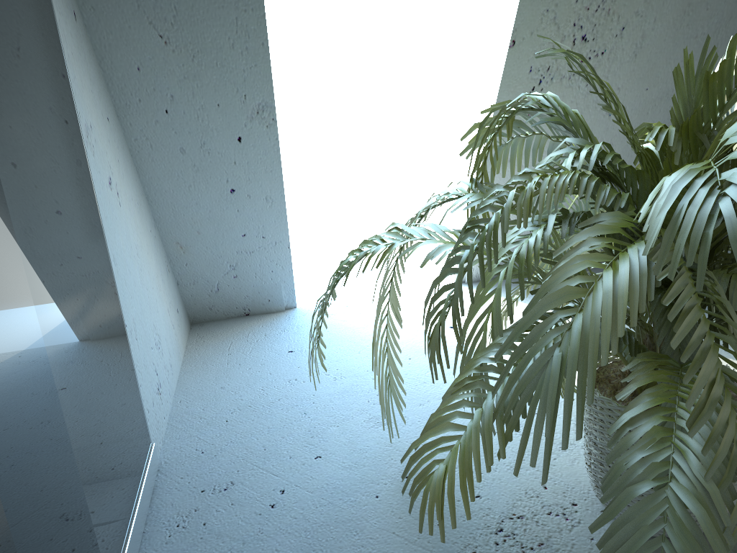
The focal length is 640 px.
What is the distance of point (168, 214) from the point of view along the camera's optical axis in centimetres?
203

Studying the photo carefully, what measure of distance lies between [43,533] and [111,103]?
116cm

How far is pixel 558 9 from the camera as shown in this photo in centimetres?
172

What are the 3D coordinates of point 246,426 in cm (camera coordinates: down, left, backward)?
(40, 33, -170)

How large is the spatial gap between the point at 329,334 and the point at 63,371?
1.31 m

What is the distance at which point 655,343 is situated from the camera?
1.13 meters

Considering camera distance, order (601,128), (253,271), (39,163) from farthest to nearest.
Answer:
(253,271) > (601,128) > (39,163)

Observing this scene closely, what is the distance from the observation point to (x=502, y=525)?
4.06 feet

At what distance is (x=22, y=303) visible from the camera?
887 millimetres

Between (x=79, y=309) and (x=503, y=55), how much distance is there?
4.37ft

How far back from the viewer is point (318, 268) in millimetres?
2897

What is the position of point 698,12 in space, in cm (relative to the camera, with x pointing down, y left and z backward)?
(-76, -94, -183)

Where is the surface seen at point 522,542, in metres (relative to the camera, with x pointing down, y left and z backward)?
(0.50, -0.29, -1.19)

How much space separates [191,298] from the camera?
94.2 inches

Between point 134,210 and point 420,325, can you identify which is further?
point 420,325

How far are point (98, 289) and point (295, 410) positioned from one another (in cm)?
68

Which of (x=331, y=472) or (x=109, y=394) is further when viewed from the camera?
(x=331, y=472)

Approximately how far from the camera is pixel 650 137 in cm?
97

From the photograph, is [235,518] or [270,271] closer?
[235,518]

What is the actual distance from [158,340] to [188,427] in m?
0.27

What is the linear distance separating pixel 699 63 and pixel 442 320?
1.69 feet

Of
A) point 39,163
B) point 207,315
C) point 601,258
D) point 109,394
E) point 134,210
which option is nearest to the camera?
point 601,258

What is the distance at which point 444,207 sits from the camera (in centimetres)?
265
